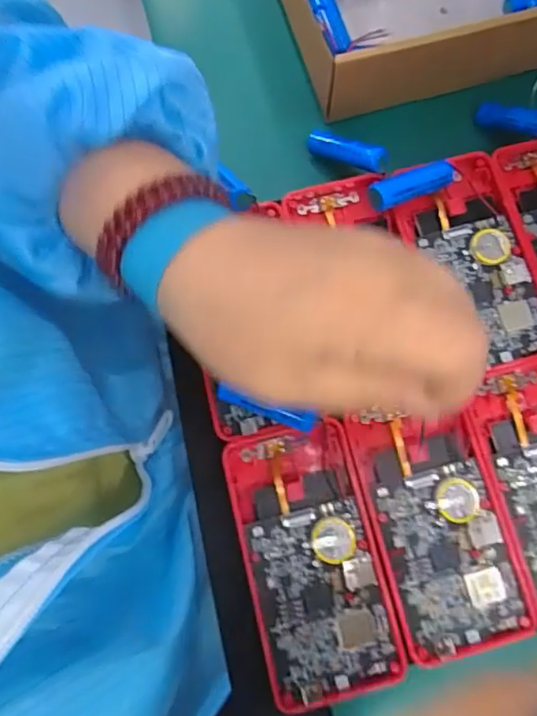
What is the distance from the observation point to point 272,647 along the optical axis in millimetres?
277

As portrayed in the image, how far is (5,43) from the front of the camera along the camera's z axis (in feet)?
0.766

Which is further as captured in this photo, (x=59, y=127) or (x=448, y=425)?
(x=448, y=425)

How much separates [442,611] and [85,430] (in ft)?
0.602

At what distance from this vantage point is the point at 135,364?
32.4 cm

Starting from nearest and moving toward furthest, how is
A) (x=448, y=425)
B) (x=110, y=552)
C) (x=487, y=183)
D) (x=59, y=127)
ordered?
1. (x=59, y=127)
2. (x=110, y=552)
3. (x=448, y=425)
4. (x=487, y=183)

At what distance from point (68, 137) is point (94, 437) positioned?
0.119 m

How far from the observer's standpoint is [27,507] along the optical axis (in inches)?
9.15

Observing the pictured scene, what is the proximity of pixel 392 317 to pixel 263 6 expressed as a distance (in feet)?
1.030

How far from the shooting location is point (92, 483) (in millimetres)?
269

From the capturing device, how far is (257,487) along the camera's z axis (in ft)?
0.966

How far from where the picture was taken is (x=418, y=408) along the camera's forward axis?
0.200 meters

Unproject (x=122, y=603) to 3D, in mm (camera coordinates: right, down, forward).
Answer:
(-59, 100, 247)

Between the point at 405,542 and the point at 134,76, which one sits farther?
the point at 405,542

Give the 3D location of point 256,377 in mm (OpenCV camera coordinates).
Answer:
(-4, 6, 201)

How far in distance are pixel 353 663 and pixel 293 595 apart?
0.133 ft

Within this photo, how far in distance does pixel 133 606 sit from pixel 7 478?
0.244 ft

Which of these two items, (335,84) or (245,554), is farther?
(335,84)

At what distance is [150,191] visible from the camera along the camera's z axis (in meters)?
0.215

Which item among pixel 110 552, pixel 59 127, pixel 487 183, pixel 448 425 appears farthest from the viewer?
pixel 487 183

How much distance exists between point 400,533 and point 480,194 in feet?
0.632

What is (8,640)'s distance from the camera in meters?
0.167

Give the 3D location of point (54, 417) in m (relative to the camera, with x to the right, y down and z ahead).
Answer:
(-0.083, 0.023, 0.235)
